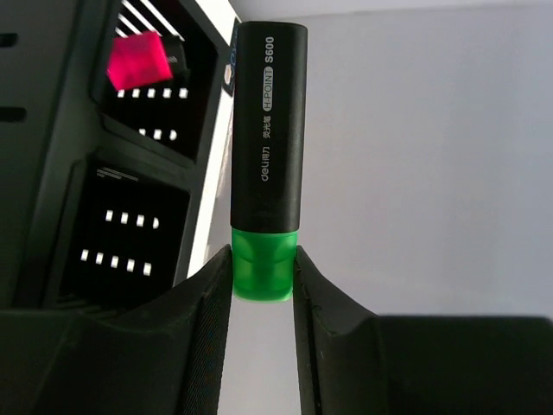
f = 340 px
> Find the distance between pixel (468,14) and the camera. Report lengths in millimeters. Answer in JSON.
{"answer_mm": 451}
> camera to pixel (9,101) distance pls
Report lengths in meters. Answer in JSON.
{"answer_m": 0.130}
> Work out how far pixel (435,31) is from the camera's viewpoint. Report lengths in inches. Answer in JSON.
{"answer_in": 18.2}
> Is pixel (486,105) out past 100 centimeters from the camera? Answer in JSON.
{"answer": false}
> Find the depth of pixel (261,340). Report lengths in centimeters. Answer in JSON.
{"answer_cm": 48.5}
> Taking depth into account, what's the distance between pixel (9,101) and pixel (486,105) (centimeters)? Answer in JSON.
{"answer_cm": 48.8}
